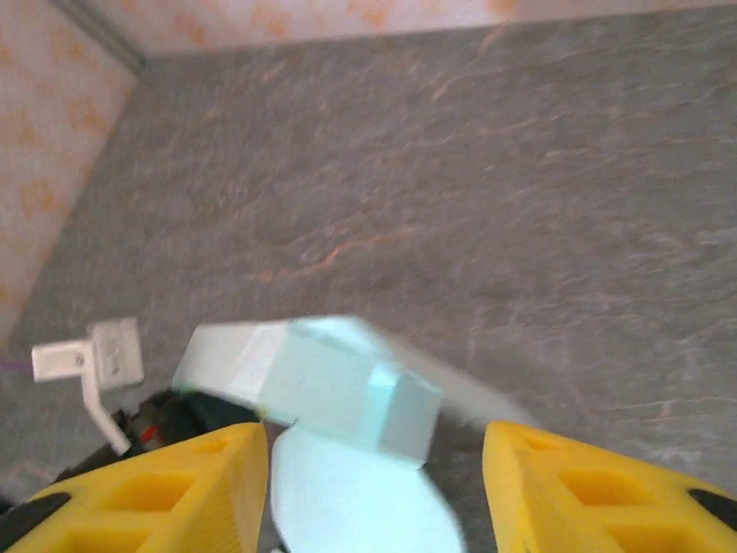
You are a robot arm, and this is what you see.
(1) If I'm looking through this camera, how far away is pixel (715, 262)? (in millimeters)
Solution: The camera is 315 millimetres from pixel (715, 262).
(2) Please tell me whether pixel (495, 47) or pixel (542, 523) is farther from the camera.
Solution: Pixel (495, 47) is further.
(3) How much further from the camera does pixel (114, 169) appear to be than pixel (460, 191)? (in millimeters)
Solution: My estimate is 225 millimetres.
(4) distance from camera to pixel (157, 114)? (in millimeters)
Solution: 643 millimetres.
